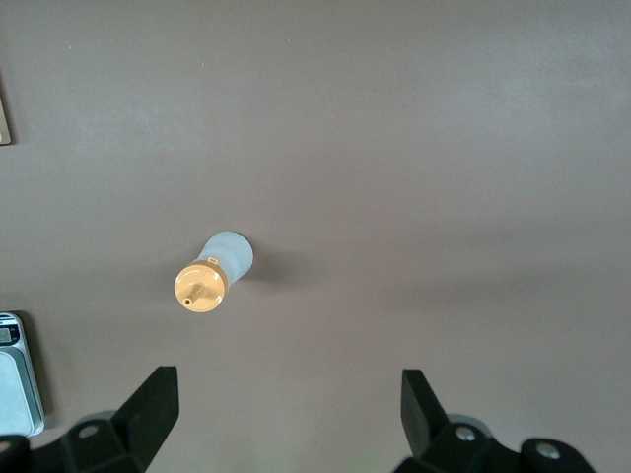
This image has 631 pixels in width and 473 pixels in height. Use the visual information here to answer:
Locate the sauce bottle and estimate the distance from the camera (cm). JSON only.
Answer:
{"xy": [212, 273], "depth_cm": 39.8}

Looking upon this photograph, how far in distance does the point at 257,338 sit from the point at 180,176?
10.38 inches

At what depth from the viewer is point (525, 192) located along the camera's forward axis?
0.533 metres

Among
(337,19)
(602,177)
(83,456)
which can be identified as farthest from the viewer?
(602,177)

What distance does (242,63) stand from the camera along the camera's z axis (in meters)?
0.503

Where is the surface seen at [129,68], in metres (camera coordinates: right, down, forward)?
(-0.252, -0.227, 0.506)

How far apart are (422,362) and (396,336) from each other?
0.195 feet

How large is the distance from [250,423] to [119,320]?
0.262 m

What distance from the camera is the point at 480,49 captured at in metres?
0.497

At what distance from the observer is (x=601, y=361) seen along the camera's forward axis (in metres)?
0.583

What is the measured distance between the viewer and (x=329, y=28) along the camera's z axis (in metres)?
0.494

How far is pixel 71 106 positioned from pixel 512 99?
0.598 metres

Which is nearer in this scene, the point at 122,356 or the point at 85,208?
the point at 85,208

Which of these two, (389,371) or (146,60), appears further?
(389,371)

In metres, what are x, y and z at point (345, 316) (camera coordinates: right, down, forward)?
(0.041, 0.118, 0.573)

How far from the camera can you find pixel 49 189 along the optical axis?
54.0 centimetres

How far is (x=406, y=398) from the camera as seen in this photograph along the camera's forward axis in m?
0.141

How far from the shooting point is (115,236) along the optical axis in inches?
21.75
